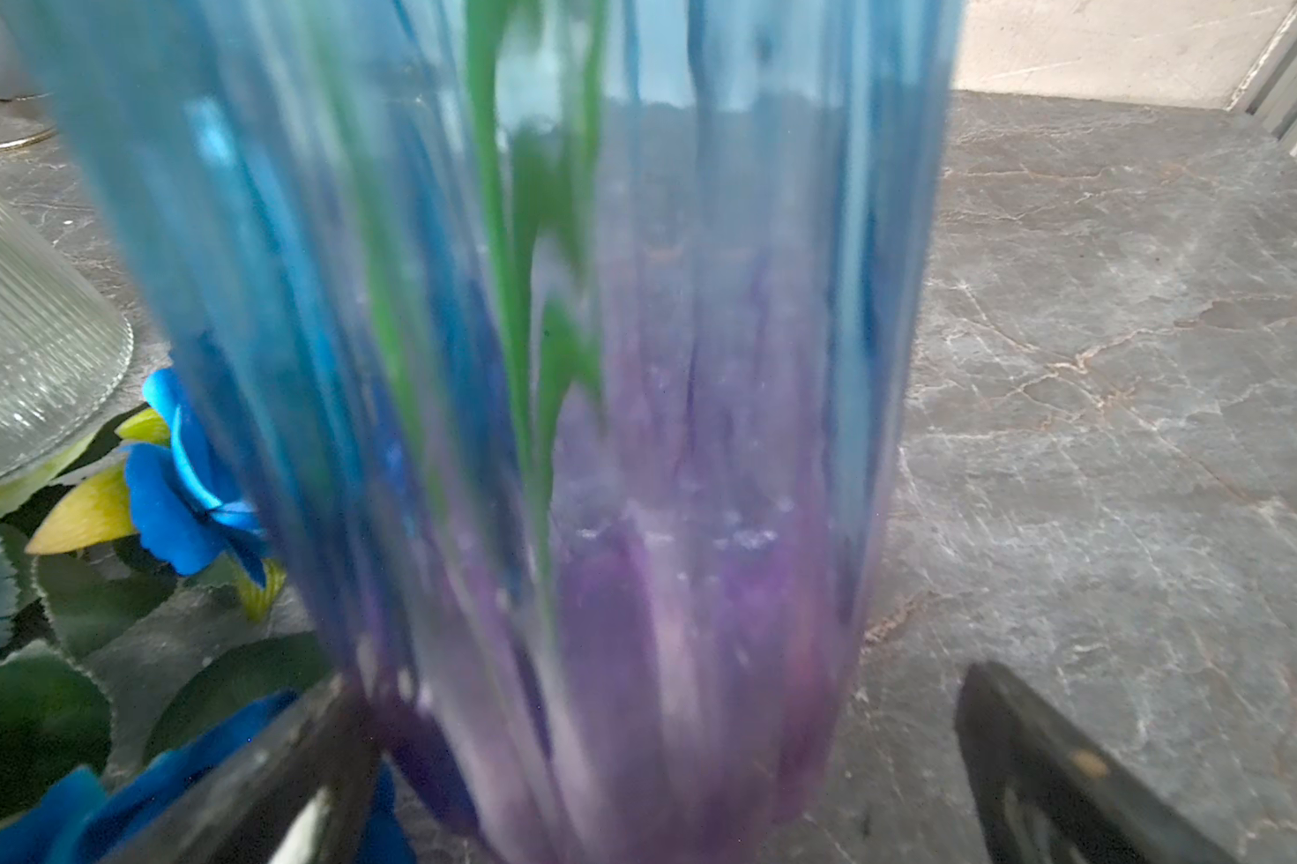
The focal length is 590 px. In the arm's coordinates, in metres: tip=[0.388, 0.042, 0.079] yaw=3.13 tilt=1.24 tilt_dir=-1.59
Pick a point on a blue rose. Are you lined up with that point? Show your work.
Blue rose: pixel (62, 837)
Going straight down, the gripper lands at: (676, 779)
Error right in the picture: about -0.098 m
Error up in the picture: about -0.018 m
Picture right, in the arm's axes = (cos(yaw), sin(yaw)) = (cos(3.13), sin(3.13)) = (-1.000, 0.012)
Picture up, in the arm's axes = (-sin(yaw), cos(yaw)) = (-0.012, -1.000)
Move = error right * picture right + error up * picture up = -0.098 * (-1.000, 0.012) + (-0.018) * (-0.012, -1.000) = (0.098, 0.017) m
Target = tip + move = (0.388, 0.042) + (0.098, 0.017) = (0.486, 0.059) m
Distance to move = sqrt(0.098^2 + 0.017^2) = 0.099 m
Lined up (within 0.02 m)? 0.099 >= 0.02, so no
